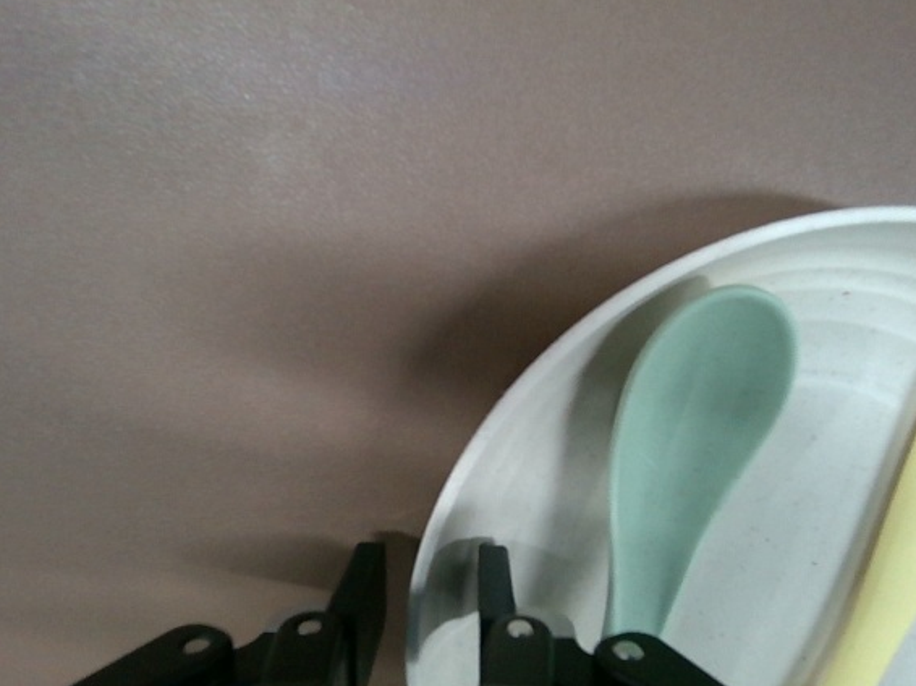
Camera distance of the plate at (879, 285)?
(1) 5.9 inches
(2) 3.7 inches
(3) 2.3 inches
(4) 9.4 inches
1
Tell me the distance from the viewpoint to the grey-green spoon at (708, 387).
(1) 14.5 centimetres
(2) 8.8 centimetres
1
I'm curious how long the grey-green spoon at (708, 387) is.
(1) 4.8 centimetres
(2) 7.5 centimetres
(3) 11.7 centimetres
2
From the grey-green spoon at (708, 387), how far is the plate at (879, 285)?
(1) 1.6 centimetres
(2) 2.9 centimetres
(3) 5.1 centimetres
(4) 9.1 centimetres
3
